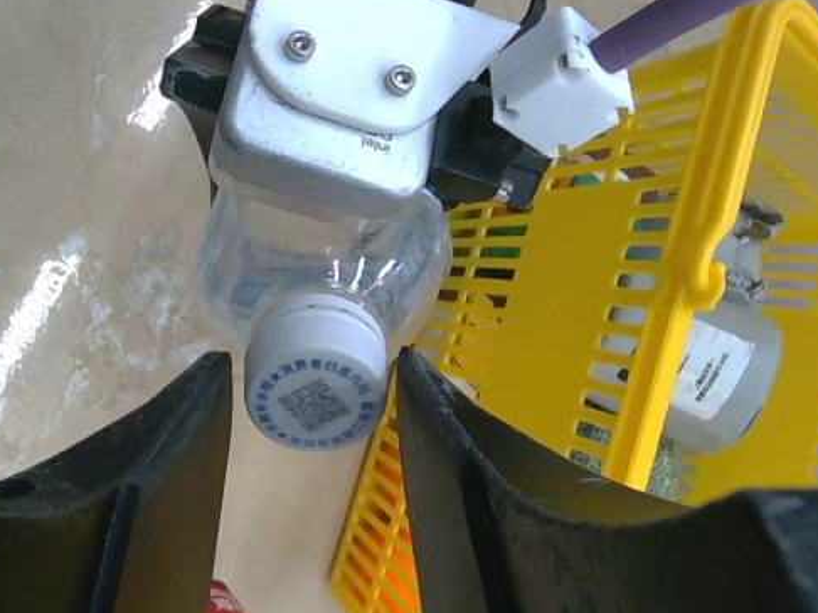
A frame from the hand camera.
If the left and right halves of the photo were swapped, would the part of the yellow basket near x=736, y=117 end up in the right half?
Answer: No
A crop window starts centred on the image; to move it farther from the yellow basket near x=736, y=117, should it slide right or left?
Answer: Left
